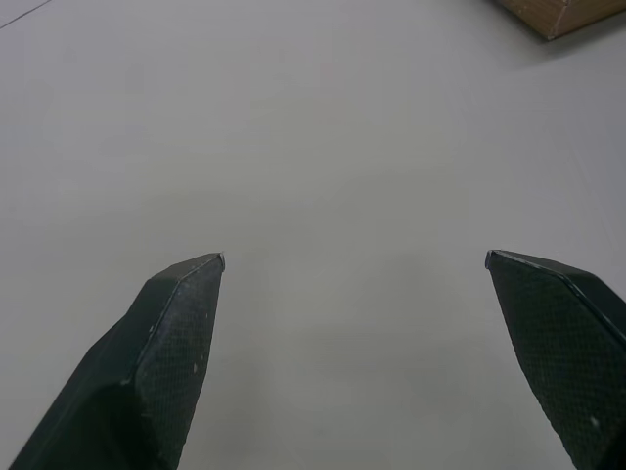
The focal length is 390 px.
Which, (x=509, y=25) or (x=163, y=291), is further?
(x=509, y=25)

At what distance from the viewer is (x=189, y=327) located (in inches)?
2.91

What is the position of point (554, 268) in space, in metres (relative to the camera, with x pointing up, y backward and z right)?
(-0.006, -0.076, 0.048)

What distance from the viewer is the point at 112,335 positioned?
0.061 meters

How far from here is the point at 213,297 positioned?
0.093m

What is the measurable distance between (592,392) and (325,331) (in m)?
0.064

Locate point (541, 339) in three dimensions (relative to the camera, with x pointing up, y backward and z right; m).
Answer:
(-0.021, -0.077, 0.046)

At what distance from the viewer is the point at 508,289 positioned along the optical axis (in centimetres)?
9.0

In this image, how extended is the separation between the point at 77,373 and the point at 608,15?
9.77 inches

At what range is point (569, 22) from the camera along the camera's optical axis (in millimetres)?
173

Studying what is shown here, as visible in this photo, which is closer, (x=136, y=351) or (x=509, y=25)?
(x=136, y=351)

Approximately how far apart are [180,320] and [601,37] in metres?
0.220

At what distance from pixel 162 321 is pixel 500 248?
9.4 cm

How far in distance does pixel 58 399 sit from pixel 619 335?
3.34 inches

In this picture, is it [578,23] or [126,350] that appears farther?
[578,23]

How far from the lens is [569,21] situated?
0.565 feet

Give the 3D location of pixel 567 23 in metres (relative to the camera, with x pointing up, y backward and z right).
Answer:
(0.097, -0.173, 0.116)

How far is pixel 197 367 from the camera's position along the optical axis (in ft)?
0.255

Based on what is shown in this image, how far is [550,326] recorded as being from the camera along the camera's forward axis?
0.074 meters

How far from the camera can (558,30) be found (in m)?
0.175
